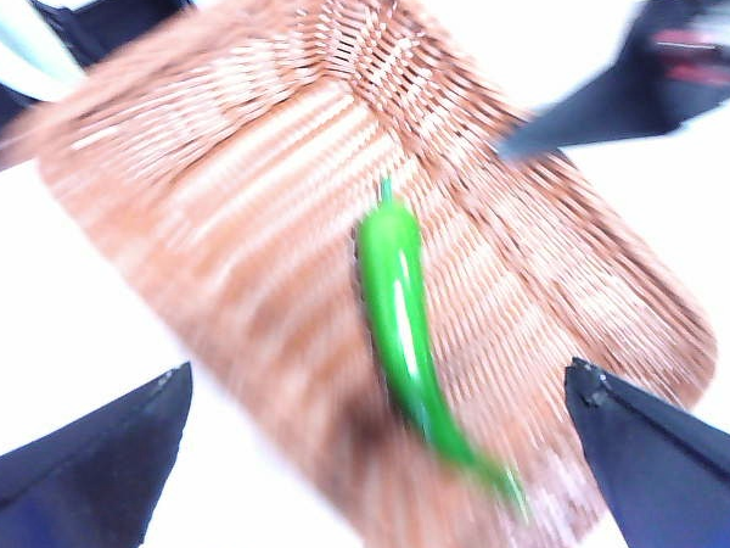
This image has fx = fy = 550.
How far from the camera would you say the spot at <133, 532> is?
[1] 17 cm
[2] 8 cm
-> 2
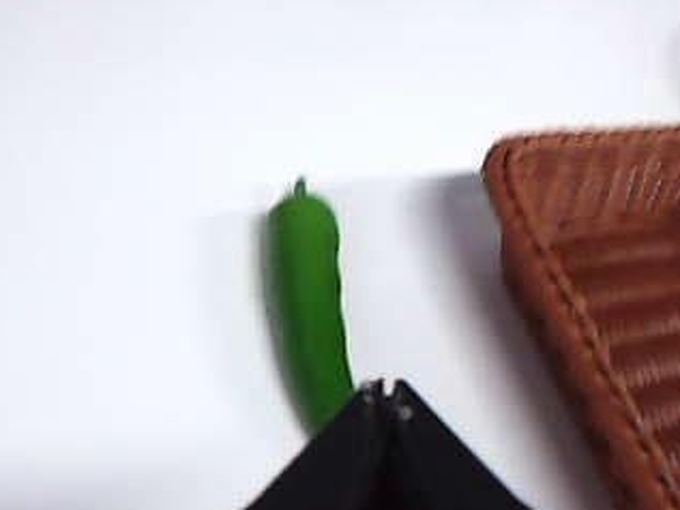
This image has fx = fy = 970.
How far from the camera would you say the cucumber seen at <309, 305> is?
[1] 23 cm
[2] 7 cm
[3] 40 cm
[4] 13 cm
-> 3
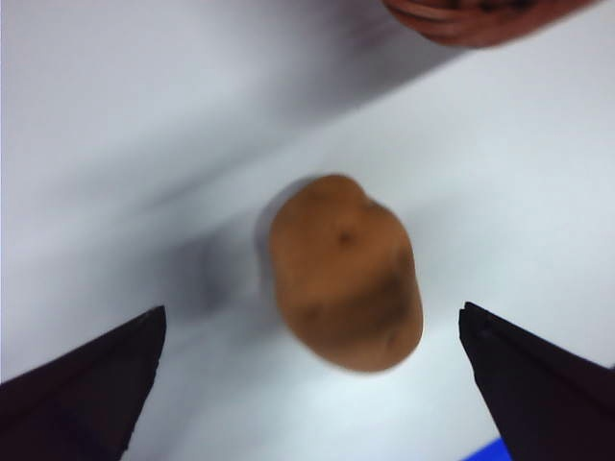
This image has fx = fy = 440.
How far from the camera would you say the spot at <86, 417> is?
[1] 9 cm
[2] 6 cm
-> 1
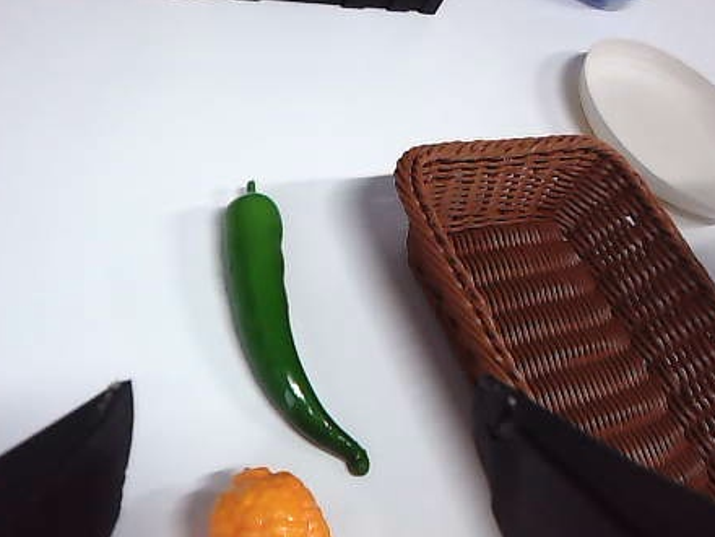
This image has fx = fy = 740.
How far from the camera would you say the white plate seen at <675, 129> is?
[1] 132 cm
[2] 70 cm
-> 2
